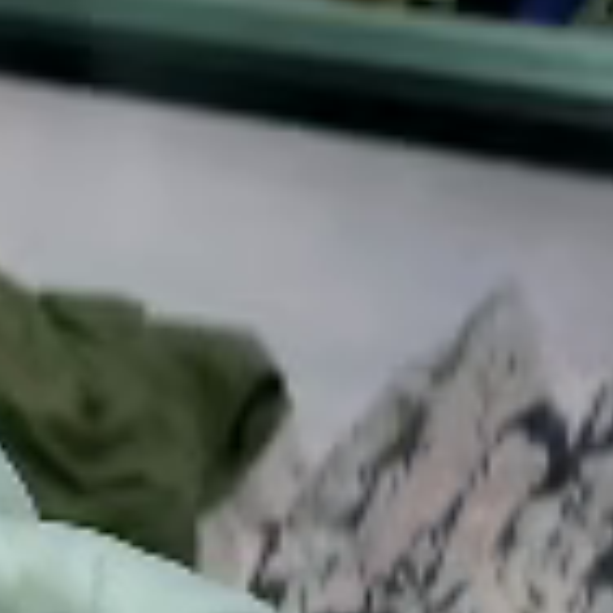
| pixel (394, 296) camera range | 99.3 cm |
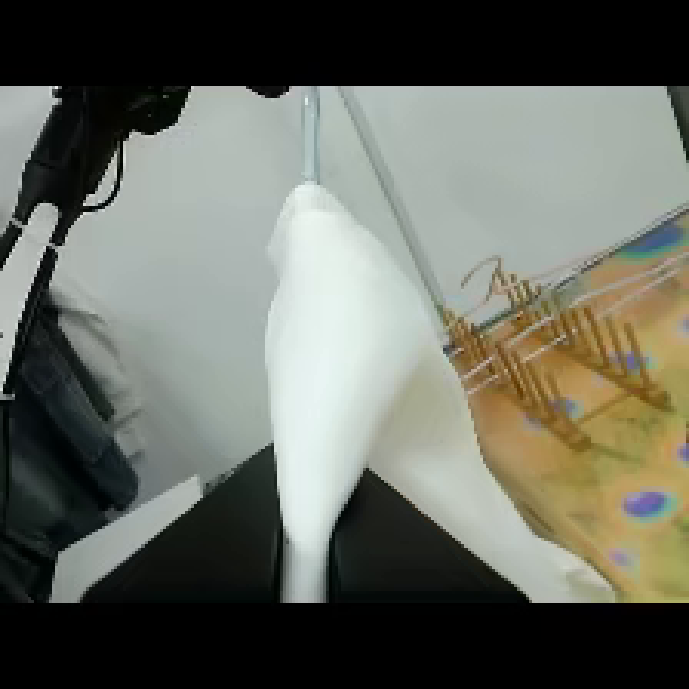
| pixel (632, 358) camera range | 89.9 cm |
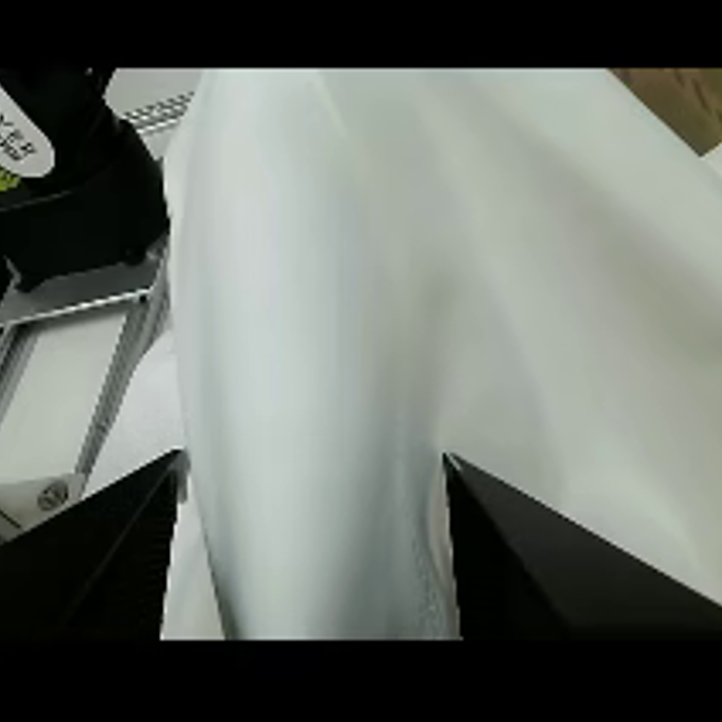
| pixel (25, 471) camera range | 54.5 cm |
